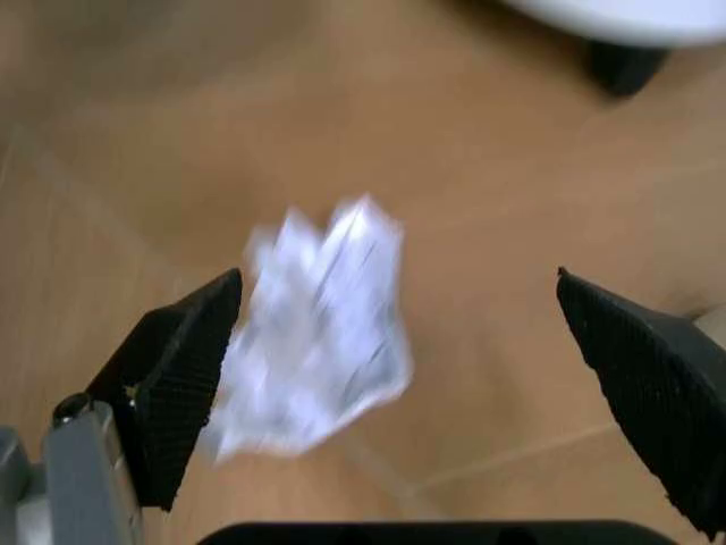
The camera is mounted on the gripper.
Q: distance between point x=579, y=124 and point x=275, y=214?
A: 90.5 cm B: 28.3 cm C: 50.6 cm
B
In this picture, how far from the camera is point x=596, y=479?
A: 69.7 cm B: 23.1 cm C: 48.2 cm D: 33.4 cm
B
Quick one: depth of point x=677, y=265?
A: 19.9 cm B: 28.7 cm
B
